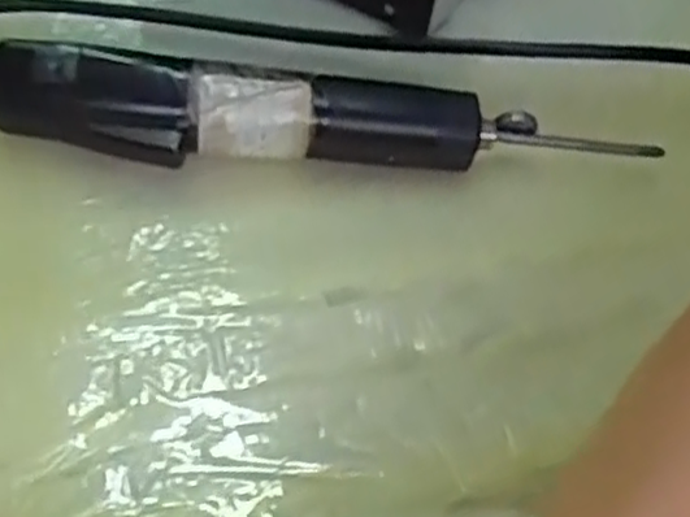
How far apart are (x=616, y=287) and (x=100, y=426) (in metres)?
0.203

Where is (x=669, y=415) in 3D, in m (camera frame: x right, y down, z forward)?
(0.095, 0.046, 0.257)

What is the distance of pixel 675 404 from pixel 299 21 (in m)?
0.234

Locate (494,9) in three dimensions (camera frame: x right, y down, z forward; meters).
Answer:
(0.083, -0.138, 0.487)

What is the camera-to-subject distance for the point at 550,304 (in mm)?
344

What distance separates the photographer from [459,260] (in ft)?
1.150

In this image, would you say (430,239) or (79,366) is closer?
(79,366)

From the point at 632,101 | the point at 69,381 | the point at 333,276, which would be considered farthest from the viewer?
the point at 632,101

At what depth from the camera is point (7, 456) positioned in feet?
0.925

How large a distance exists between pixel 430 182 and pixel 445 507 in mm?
141

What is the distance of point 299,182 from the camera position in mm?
368

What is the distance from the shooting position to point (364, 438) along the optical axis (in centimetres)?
29.9

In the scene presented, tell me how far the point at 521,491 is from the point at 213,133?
17.7cm

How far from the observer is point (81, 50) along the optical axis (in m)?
0.362

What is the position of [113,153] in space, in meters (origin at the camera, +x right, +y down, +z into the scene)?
(-0.093, -0.042, 0.352)

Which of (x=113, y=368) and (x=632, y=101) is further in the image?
(x=632, y=101)

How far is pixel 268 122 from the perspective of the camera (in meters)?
0.354

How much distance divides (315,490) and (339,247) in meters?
0.105

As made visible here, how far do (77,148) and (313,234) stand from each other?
0.100 metres

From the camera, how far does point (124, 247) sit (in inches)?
13.40

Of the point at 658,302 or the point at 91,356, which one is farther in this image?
the point at 658,302

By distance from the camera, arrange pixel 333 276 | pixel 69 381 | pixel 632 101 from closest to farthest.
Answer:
pixel 69 381 → pixel 333 276 → pixel 632 101

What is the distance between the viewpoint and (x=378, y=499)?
0.939 feet
